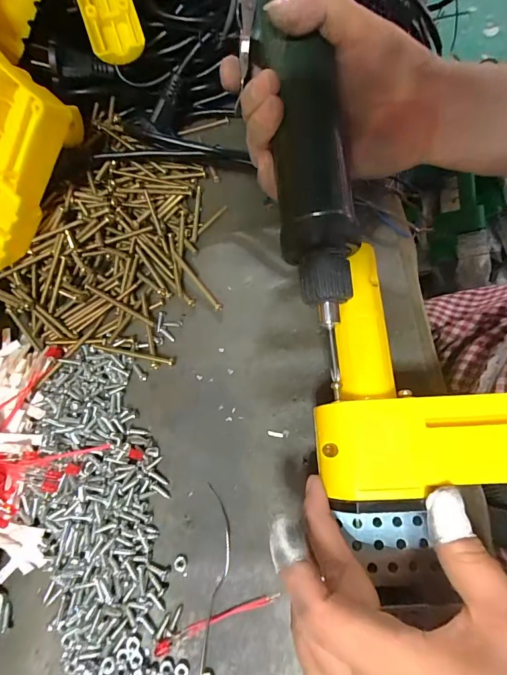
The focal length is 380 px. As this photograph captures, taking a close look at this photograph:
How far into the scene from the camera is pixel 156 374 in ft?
0.85

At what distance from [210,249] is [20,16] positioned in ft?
0.62

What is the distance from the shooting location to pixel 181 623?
0.20 metres

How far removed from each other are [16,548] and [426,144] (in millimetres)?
331

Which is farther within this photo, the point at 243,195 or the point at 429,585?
the point at 243,195

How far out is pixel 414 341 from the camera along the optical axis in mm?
257

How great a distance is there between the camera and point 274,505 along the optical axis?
22.3 cm

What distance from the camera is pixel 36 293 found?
280 mm

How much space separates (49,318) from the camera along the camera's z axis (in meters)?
0.27

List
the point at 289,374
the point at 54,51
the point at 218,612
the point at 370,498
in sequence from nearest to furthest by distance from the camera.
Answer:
the point at 370,498, the point at 218,612, the point at 289,374, the point at 54,51

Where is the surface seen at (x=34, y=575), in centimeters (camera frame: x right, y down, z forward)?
(-12.6, 13.7, 21.6)

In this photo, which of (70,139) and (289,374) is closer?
(289,374)

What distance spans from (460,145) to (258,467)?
0.737 ft

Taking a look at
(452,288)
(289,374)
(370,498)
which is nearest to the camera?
(370,498)

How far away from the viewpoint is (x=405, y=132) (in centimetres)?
21.4

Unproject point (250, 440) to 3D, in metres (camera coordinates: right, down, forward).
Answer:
(-0.002, 0.065, 0.237)

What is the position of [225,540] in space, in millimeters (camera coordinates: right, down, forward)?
(-17, 117, 216)

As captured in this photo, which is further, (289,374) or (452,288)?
(452,288)

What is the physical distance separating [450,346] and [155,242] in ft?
0.94

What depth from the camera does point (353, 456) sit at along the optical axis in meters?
0.19

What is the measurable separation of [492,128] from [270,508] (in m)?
0.26

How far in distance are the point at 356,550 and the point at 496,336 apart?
0.808 feet

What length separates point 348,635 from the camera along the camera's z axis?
0.14 meters
